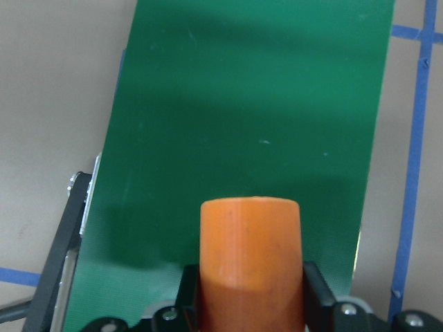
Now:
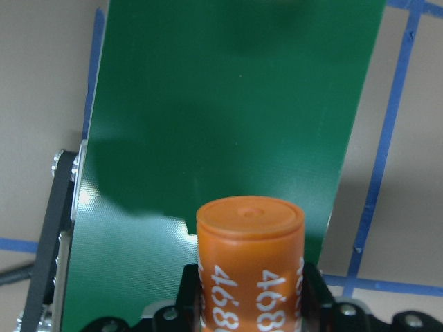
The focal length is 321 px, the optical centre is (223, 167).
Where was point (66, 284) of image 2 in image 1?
[66, 308]
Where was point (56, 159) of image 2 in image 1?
[73, 179]
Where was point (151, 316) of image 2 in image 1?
on the gripper
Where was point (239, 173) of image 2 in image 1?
[254, 184]
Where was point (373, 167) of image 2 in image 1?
[403, 196]
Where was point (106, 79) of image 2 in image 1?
[124, 92]
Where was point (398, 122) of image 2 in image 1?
[424, 148]
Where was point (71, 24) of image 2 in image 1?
[99, 62]
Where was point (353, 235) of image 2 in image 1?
[388, 274]
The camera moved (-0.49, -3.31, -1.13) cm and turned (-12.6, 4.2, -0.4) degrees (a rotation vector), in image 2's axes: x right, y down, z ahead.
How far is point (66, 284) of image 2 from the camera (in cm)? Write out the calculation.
In image 1: (66, 308)
Lens distortion: small
Without the rotation = (66, 308) rotated by (12.6, -4.2, 0.4) degrees = (47, 233)
Disparity in y = 233 - 284 = -51 px
Pixels from centre = 233 - 167 = 66 px
Depth = (focal length × move down - pixels from centre × move ahead) / disparity = (321 × (-3.31) - 66 × (-1.13)) / (-51) = (-1062.51 - (-74.58)) / (-51) = -987.93 / (-51) = 19.4 cm
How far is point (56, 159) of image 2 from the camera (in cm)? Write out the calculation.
In image 1: (73, 179)
Lens distortion: small
Without the rotation = (73, 179) rotated by (12.6, -4.2, 0.4) degrees = (40, 106)
Disparity in y = 106 - 159 = -53 px
Pixels from centre = 106 - 167 = -61 px
Depth = (focal length × move down - pixels from centre × move ahead) / disparity = (321 × (-3.31) - (-61) × (-1.13)) / (-53) = (-1062.51 - 68.93) / (-53) = -1131.44 / (-53) = 21.3 cm
